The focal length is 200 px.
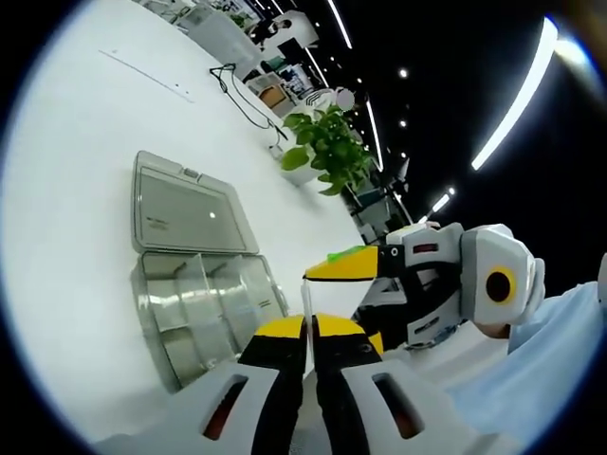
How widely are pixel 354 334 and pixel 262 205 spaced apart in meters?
0.368

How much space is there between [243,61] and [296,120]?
0.680m

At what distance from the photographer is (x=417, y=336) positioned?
123 mm

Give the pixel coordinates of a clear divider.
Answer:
(304,301)

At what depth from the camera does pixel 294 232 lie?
0.499 m

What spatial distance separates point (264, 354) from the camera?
6.6 cm

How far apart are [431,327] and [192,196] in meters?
0.278

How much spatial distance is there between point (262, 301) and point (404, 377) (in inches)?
8.58

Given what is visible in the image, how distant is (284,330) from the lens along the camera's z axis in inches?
3.41

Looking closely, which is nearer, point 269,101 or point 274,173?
point 274,173

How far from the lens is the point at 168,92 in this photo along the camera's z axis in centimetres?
25.5

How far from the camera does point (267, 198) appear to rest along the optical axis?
45.6cm

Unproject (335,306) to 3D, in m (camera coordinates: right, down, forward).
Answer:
(0.070, 0.208, 0.490)

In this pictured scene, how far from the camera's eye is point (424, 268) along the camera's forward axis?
128mm

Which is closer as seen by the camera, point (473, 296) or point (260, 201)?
point (473, 296)

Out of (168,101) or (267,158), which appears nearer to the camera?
(168,101)

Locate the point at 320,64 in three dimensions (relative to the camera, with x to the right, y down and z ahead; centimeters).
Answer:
(31.8, -440.5, 413.0)

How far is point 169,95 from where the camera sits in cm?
25.6
